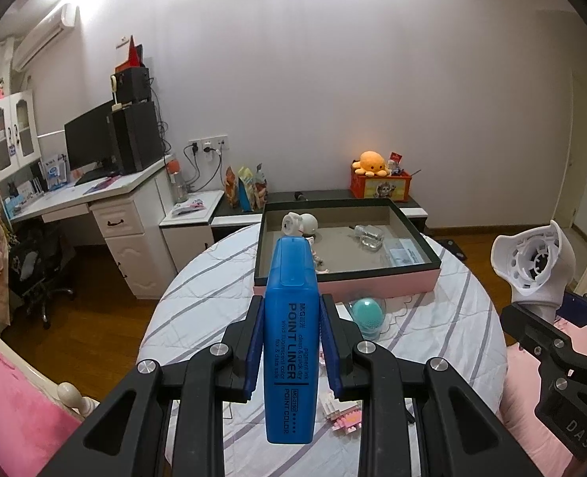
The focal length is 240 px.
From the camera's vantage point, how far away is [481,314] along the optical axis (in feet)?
0.936

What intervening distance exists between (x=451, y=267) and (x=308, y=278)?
0.397 metres

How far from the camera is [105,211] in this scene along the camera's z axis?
93.2 cm

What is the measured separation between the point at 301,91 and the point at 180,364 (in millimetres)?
1416

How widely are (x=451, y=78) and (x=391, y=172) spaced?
83.1cm

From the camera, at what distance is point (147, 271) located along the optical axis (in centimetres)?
115.6

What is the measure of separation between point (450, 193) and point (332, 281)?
1708 millimetres

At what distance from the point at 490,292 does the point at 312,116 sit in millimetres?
1558

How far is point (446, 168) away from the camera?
56.56 inches

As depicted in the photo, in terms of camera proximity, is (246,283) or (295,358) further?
(246,283)

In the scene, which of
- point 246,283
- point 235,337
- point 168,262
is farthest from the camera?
point 168,262

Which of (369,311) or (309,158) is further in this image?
(309,158)

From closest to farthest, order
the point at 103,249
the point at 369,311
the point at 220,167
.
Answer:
1. the point at 369,311
2. the point at 220,167
3. the point at 103,249

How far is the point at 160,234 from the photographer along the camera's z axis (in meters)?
1.183

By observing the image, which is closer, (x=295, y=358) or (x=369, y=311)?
(x=295, y=358)

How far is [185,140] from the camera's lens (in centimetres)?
130.0

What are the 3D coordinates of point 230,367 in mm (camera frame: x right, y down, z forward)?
(-22, 44, 73)

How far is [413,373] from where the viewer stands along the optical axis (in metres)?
0.067

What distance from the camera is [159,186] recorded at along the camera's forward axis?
118.2 centimetres

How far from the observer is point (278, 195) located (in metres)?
1.459

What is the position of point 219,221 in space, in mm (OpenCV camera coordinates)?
(-384, -87, 1224)

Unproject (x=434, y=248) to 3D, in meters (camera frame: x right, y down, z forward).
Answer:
(0.289, 0.020, 0.440)

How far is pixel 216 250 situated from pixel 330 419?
0.365 m
